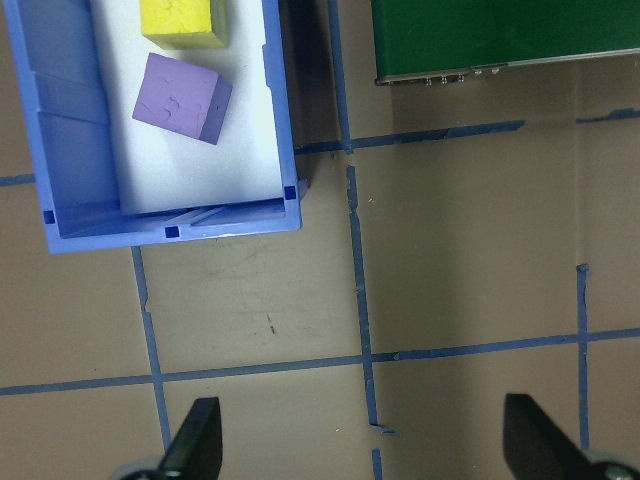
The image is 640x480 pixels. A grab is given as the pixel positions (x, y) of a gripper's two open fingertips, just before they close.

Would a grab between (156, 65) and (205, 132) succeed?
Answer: No

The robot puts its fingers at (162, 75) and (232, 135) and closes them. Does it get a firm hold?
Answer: No

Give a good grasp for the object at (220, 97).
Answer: [[181, 141], [192, 59]]

